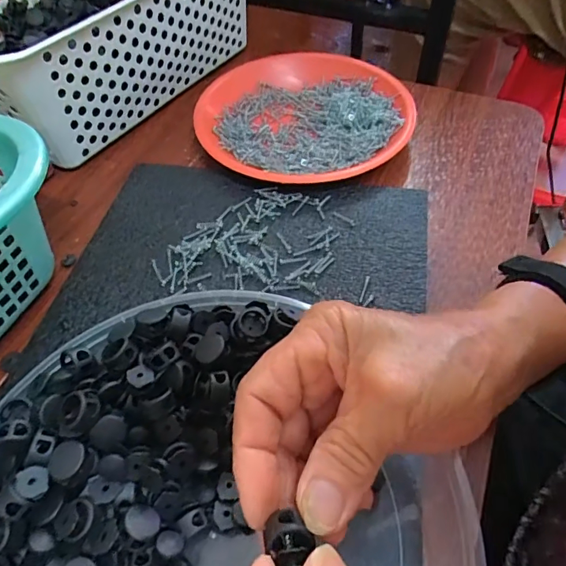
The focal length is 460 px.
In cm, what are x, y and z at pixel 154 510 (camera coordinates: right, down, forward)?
(-6.0, 10.5, 22.0)

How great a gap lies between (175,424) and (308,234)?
0.171m

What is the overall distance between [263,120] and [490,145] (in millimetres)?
212

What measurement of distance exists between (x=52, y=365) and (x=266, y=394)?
5.28 inches

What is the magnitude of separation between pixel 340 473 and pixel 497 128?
37.4cm

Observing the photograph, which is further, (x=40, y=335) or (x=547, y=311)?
(x=40, y=335)

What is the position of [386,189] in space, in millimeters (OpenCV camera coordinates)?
(83, -76, 364)

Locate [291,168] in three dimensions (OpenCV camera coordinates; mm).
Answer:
(7, -96, 380)

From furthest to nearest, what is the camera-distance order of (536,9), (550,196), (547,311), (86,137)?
(550,196)
(536,9)
(86,137)
(547,311)

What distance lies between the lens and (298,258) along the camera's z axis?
0.332 m

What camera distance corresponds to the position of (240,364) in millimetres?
252

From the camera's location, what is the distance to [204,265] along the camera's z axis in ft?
1.083

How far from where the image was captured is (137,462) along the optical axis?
0.721ft

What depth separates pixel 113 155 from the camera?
42.0 cm

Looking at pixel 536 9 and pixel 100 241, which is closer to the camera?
pixel 100 241

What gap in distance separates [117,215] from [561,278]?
0.311 metres

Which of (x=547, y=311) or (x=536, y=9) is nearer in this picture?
(x=547, y=311)

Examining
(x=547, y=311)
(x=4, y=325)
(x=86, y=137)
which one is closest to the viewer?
(x=547, y=311)

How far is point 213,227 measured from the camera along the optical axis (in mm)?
348

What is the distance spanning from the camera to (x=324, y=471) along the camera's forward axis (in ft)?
0.566

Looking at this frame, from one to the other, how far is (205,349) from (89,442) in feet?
0.223

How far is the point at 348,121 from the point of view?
40.4 centimetres

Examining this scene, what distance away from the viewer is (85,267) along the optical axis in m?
0.335
